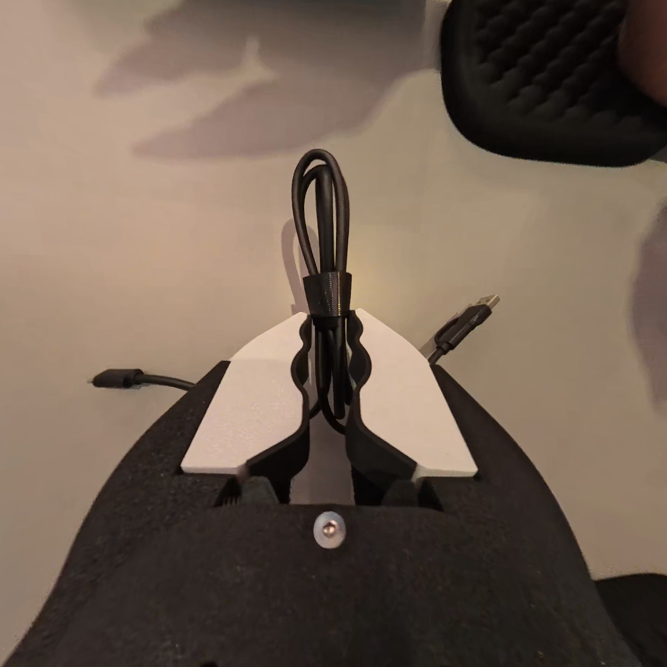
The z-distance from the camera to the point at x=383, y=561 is 0.046 m.
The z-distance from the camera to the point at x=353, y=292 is 0.181 m.
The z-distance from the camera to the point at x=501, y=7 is 0.187 m.
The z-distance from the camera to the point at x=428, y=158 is 0.194 m.
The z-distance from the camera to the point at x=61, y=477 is 0.152 m.
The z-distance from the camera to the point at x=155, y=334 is 0.163 m.
